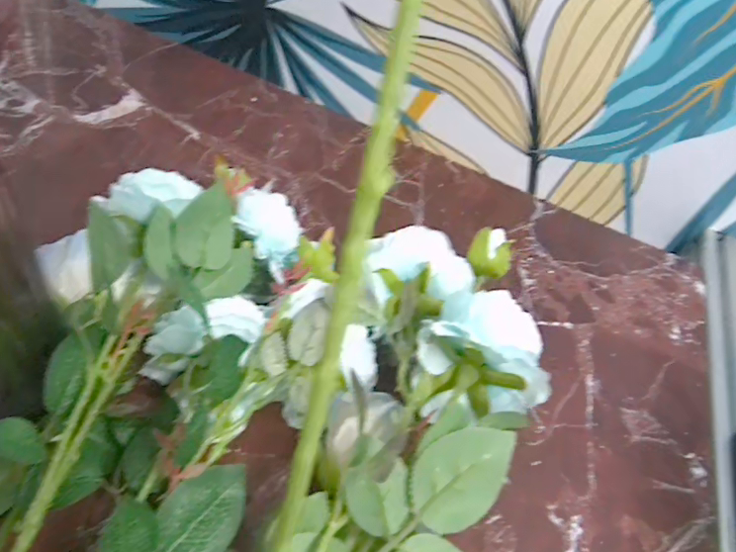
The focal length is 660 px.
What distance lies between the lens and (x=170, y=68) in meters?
0.616

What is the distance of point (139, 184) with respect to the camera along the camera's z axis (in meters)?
0.366

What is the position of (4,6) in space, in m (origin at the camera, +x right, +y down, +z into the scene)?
(-0.131, -0.091, 0.227)

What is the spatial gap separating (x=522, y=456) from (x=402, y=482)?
148mm

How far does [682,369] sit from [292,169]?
1.102 feet

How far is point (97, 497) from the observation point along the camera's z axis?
342 mm

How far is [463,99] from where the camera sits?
2.099 feet

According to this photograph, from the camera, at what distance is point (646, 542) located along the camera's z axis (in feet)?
1.345

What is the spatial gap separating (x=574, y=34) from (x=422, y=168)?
0.538 feet

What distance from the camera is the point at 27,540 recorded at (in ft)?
0.900

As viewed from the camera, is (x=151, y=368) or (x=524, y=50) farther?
(x=524, y=50)

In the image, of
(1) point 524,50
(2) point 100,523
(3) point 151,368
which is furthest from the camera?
(1) point 524,50

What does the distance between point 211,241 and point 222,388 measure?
3.33 inches

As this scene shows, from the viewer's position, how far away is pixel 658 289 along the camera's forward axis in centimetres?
57.1

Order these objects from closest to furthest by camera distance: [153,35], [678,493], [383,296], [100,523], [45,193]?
[100,523]
[383,296]
[678,493]
[45,193]
[153,35]

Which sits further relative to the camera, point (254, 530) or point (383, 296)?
point (383, 296)

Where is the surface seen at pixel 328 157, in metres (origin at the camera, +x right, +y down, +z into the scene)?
(-0.037, -0.099, 0.584)

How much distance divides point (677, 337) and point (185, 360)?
0.380 metres

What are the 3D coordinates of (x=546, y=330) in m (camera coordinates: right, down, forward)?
(0.130, 0.037, 0.507)

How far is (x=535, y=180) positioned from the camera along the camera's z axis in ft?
2.200

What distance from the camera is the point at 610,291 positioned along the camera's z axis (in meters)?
0.556

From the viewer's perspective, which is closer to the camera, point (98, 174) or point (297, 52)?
point (98, 174)

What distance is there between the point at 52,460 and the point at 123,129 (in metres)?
0.316
